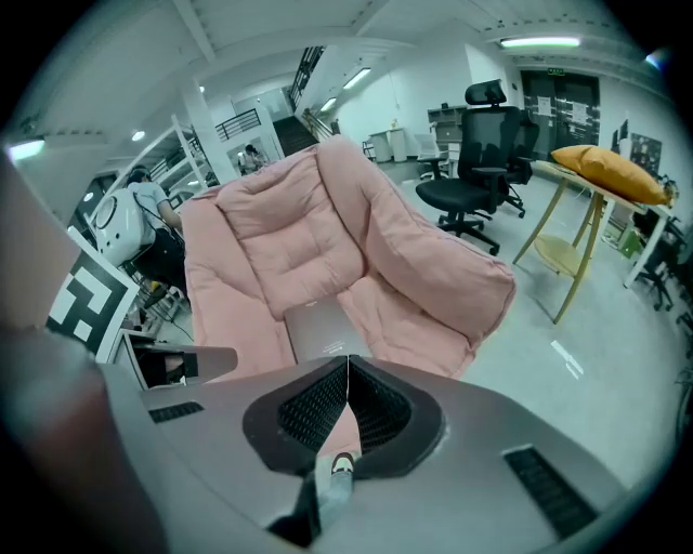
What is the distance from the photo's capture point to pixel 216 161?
5.094 feet

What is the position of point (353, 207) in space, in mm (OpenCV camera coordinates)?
(18, -219, 487)

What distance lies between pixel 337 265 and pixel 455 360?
1.348ft

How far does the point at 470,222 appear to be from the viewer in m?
1.144

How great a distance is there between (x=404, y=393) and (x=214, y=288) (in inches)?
17.93

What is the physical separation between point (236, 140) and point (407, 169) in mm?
4315

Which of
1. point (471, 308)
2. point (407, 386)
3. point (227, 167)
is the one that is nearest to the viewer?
point (407, 386)

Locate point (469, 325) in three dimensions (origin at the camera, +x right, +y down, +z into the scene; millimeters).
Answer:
(238, 94, 271)

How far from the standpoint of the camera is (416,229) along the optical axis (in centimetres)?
36.6

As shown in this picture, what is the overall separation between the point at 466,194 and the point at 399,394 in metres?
1.161

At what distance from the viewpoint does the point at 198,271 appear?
1.117 ft

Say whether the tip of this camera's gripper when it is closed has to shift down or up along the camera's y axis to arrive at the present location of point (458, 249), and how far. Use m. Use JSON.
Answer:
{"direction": "up", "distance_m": 0.106}

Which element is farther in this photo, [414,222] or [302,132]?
[302,132]

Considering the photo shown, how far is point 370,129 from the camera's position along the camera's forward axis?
333.4 centimetres

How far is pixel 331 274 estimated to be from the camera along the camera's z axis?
526 mm

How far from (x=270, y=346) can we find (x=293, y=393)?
34.3cm

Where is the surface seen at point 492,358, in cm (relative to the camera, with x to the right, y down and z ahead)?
(61.4, 34.8, 51.8)

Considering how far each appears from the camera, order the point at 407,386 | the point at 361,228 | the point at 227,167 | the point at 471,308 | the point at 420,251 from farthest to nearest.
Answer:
the point at 227,167 → the point at 361,228 → the point at 420,251 → the point at 471,308 → the point at 407,386

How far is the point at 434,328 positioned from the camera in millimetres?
322

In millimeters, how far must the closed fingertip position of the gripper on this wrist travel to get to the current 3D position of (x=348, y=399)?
34

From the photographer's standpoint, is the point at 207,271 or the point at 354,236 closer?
the point at 207,271

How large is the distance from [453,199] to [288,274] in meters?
0.954

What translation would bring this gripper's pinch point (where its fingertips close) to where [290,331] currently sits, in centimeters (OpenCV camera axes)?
(-13.9, 8.7, 28.9)

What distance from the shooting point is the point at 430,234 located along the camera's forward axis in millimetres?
343

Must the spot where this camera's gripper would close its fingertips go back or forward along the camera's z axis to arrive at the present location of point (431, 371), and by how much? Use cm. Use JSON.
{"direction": "forward", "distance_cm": 17.1}

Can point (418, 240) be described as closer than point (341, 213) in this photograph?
Yes

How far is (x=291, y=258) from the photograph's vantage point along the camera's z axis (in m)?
0.517
